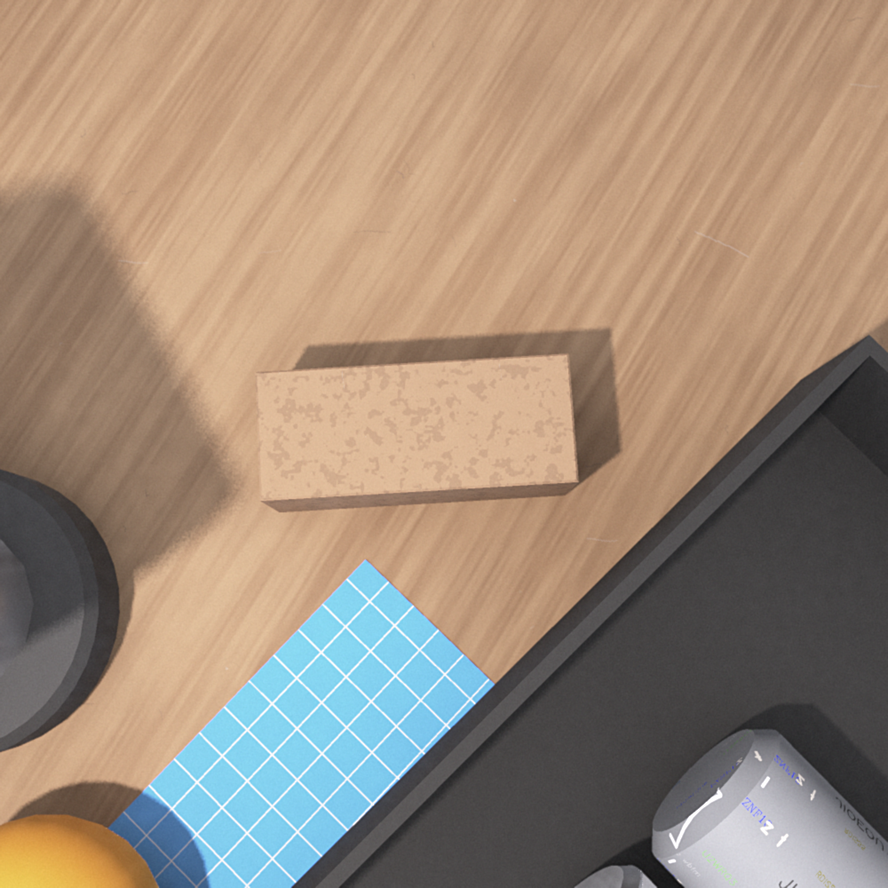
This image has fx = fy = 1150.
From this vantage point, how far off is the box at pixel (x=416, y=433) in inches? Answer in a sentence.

That's 16.0 inches.

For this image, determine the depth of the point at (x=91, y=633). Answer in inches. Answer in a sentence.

That's 16.2 inches.

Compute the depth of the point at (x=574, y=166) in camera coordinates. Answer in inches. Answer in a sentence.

It's roughly 18.5 inches from the lens.

